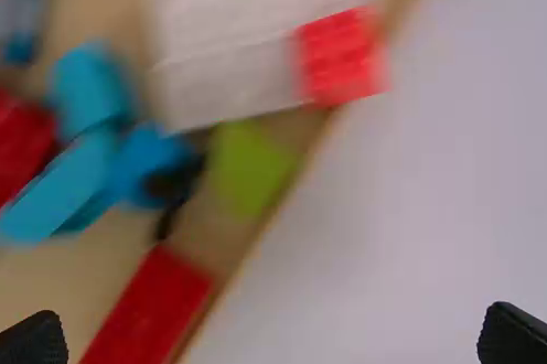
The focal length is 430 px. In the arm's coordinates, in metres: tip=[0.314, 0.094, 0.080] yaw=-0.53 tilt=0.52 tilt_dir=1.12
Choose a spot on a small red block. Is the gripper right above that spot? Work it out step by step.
Small red block: at (339, 57)
Where the gripper would land: (283, 261)
Gap right in the image ≈ 0.024 m
Gap up in the image ≈ 0.087 m
Image right, in the arm's axes = (cos(yaw), sin(yaw)) = (cos(-0.53), sin(-0.53)) = (0.863, -0.506)
Image up, in the arm's axes = (-sin(yaw), cos(yaw)) = (0.506, 0.863)
Move = gap right * image right + gap up * image up = 0.024 * (0.863, -0.506) + 0.087 * (0.506, 0.863) = (0.065, 0.063) m
Goal = tip + move = (0.314, 0.094) + (0.065, 0.063) = (0.379, 0.157) m
Distance to move = sqrt(0.065^2 + 0.063^2) = 0.091 m
Lined up (within 0.02 m)? 0.091 >= 0.02, so no
